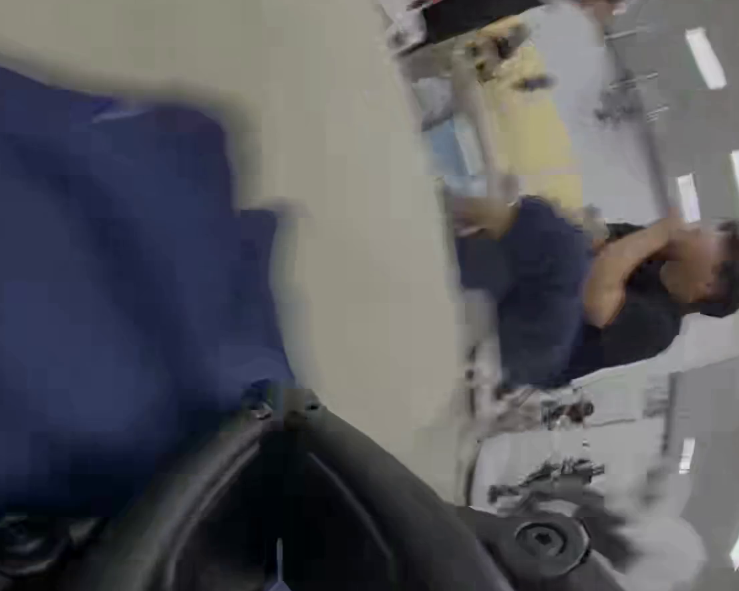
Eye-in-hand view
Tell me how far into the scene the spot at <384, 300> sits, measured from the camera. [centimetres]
The camera is 33.4 cm from the spot at <384, 300>.
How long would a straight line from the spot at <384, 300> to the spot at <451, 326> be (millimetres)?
Best guess: 248 mm.
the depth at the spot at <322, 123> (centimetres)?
The camera is 26.0 cm from the spot at <322, 123>.
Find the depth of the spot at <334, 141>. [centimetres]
Estimated at 27.6 cm.
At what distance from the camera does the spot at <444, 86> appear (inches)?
Around 105.7 in.
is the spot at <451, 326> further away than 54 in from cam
no
